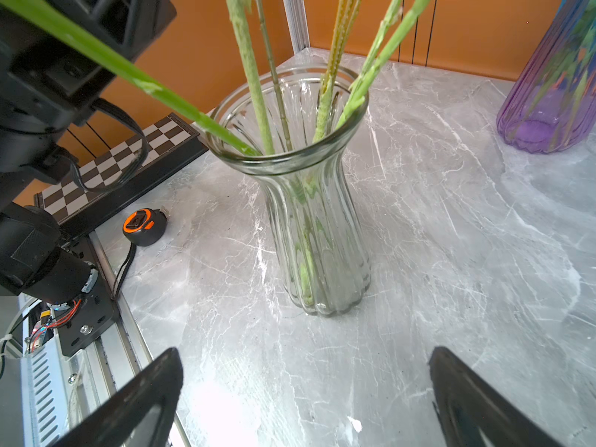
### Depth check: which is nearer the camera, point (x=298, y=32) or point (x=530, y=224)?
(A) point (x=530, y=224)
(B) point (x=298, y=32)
A

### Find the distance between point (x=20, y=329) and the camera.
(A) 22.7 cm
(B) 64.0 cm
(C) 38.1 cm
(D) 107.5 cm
C

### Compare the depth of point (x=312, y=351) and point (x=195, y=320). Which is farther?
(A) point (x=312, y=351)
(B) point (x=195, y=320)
B

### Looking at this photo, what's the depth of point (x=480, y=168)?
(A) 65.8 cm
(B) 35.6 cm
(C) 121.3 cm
B

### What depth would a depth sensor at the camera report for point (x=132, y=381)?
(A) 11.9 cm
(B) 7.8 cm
B

